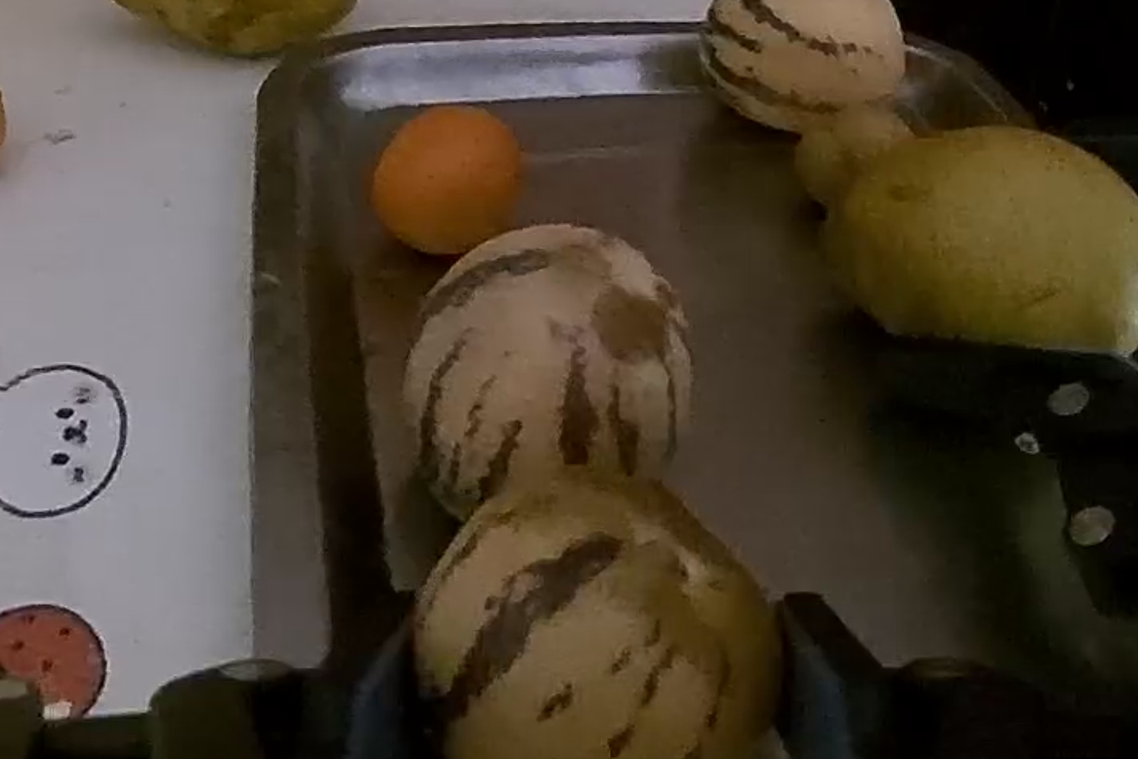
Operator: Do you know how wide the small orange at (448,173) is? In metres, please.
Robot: 0.031
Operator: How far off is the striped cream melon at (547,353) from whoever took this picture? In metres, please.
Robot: 0.178
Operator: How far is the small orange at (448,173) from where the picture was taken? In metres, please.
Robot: 0.246
